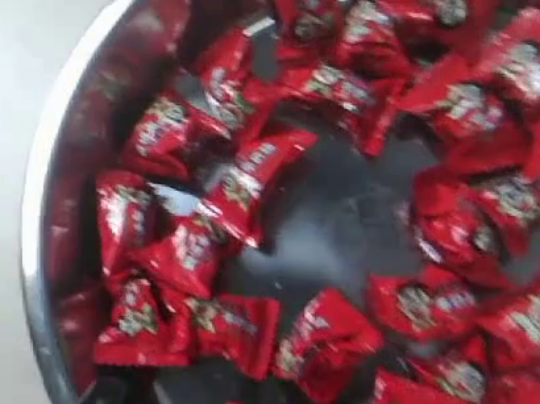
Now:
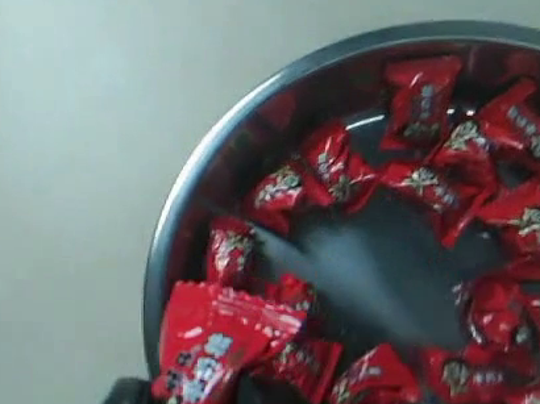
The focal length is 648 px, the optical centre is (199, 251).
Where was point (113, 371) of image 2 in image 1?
[10, 390]
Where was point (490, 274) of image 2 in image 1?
[429, 174]
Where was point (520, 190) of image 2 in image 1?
[440, 66]
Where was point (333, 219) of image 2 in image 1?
[235, 148]
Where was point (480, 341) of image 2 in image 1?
[434, 256]
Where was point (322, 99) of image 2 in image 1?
[192, 10]
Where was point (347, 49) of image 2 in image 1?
out of view
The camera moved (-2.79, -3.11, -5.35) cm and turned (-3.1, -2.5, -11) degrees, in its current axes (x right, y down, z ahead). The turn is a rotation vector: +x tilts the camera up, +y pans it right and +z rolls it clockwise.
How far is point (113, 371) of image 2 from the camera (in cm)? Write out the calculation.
Match in image 1: (10, 390)
Lens distortion: small
Without the rotation = (10, 390) rotated by (3.1, 2.5, 11) degrees = (22, 317)
Shift in x = 22 − 113 = -91 px
Pixels from centre = 22 − 199 = -177 px
Depth = (focal length × move right − pixels from centre × move ahead) / shift = (648 × (-2.79) − (-177) × (-5.35)) / (-91) = (-1807.92 − 946.95) / (-91) = -2754.87 / (-91) = 30.3 cm
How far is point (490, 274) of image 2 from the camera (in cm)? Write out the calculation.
Match in image 1: (429, 174)
Lens distortion: small
Without the rotation = (429, 174) rotated by (3.1, 2.5, 11) degrees = (477, 186)
Shift in y = 186 − 274 = -88 px
Pixels from centre = 186 − 251 = -65 px
Depth = (focal length × move down − pixels from centre × move ahead) / shift = (648 × (-3.11) − (-65) × (-5.35)) / (-88) = (-2015.28 − 347.75) / (-88) = -2363.03 / (-88) = 26.9 cm
